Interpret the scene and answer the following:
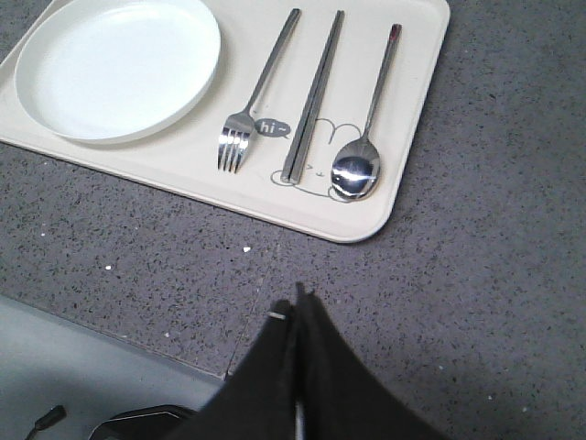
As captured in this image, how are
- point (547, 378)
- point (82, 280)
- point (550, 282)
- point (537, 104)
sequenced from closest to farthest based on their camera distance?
point (547, 378) < point (550, 282) < point (82, 280) < point (537, 104)

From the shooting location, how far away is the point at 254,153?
14.34 inches

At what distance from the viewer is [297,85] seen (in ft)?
1.284

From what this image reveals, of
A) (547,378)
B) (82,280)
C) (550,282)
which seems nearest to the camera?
(547,378)

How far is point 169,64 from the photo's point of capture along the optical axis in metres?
0.410

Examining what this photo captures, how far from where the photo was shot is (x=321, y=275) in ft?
1.038

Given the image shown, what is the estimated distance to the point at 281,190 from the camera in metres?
0.347

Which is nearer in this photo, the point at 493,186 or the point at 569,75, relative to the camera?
the point at 493,186

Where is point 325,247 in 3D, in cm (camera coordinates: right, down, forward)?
(2.6, 2.7, 32.6)

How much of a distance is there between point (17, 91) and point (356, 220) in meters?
0.307

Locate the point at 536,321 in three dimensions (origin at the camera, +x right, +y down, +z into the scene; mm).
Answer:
(157, 71, 291)

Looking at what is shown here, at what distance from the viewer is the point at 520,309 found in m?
0.295

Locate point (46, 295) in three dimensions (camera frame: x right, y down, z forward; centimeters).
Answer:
(-17.5, 6.2, 32.7)

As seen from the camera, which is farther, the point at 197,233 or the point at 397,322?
the point at 197,233

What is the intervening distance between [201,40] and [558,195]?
323 mm

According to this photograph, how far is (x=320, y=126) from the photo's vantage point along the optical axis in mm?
371

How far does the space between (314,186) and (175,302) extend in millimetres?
133

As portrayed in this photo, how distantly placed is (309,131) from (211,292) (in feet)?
0.489

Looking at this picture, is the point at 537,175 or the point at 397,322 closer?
the point at 397,322

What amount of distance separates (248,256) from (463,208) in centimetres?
16.0

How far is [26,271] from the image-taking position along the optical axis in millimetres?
336

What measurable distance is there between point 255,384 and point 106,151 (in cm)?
34.2

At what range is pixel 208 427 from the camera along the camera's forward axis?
64 mm
